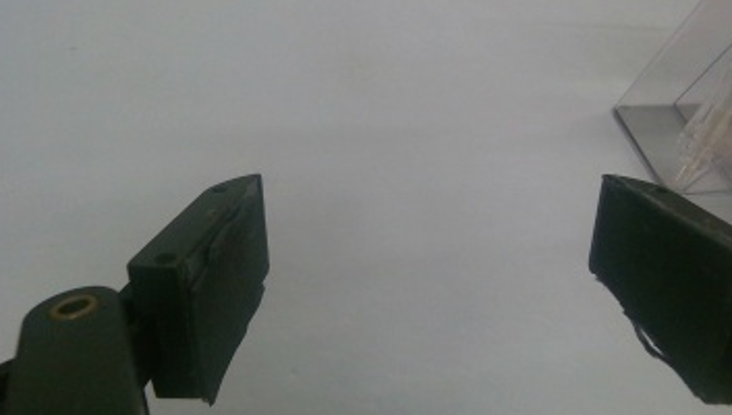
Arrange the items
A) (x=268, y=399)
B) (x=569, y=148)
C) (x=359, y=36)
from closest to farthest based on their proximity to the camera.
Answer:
(x=268, y=399) → (x=569, y=148) → (x=359, y=36)

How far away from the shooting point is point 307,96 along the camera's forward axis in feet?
0.671

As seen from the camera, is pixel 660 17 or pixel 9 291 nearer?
pixel 9 291

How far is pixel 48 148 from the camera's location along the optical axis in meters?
0.170

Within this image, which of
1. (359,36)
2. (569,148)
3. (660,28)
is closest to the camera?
(569,148)

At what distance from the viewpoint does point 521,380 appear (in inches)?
5.90

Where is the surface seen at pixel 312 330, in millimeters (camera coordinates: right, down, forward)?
(-17, 40, 149)

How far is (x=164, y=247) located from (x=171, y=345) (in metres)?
0.014

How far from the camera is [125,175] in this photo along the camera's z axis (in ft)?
0.554

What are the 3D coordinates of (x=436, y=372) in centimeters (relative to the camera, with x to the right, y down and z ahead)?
(2.3, 5.4, 14.7)

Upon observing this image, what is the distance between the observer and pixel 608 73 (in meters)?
0.253

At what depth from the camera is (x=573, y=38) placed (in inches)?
10.47

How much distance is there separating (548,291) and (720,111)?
0.112 meters

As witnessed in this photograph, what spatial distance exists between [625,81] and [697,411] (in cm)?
17.7

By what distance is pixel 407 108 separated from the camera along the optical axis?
210 millimetres

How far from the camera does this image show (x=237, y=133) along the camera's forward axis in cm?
18.7

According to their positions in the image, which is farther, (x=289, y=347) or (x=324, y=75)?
(x=324, y=75)

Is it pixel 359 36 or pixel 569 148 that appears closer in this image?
pixel 569 148

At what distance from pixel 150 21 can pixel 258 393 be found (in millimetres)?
178

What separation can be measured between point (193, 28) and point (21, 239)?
4.78 inches

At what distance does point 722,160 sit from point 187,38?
24.4cm

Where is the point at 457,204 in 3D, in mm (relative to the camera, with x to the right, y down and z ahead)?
(38, -1, 185)

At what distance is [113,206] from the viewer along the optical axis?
0.529 ft
